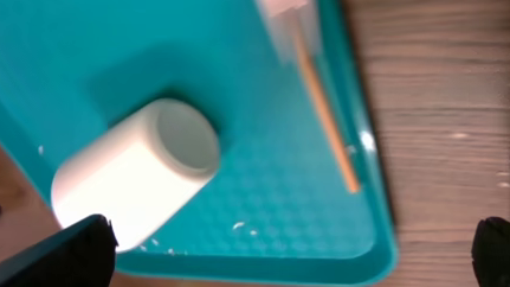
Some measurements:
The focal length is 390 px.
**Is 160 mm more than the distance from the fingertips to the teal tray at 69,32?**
no

